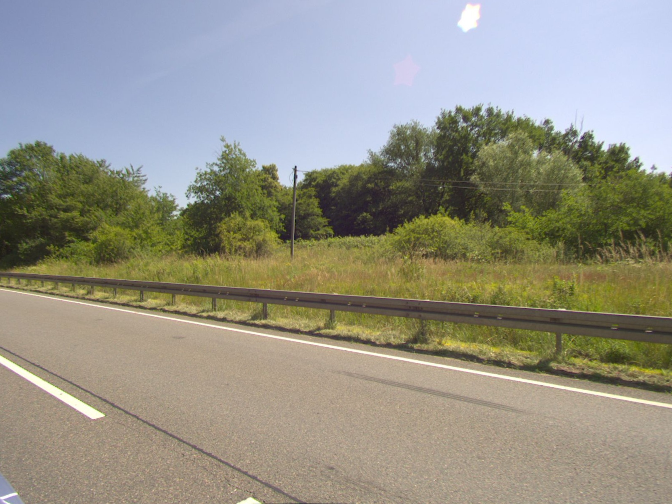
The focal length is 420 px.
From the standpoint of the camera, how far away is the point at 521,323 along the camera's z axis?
19.4 ft

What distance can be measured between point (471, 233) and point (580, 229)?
22.6 feet

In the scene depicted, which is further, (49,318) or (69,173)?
(69,173)

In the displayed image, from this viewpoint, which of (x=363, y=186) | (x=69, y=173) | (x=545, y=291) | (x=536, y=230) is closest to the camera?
(x=545, y=291)

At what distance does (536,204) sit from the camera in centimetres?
3933

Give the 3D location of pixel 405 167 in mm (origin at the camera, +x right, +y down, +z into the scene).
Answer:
(7857, -9316, 48433)

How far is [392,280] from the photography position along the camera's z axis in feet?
39.4

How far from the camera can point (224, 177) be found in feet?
96.3

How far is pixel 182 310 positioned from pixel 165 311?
47cm

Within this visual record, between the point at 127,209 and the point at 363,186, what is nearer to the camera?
the point at 127,209

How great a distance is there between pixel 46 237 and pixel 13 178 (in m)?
5.78

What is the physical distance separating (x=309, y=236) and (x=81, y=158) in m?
24.5

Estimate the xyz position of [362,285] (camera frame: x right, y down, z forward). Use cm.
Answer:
(72, 92, 1186)

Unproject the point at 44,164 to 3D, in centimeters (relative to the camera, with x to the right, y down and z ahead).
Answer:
(-2634, -774, 3614)

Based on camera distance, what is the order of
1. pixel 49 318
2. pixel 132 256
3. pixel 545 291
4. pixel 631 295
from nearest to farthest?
pixel 631 295
pixel 545 291
pixel 49 318
pixel 132 256

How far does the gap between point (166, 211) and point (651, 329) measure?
36954mm

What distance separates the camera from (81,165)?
40396mm

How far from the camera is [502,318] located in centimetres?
608

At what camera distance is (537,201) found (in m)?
36.1

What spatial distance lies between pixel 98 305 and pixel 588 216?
26422mm

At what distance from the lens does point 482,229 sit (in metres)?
27.0

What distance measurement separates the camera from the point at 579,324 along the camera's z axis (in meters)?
5.53

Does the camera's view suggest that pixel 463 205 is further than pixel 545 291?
Yes
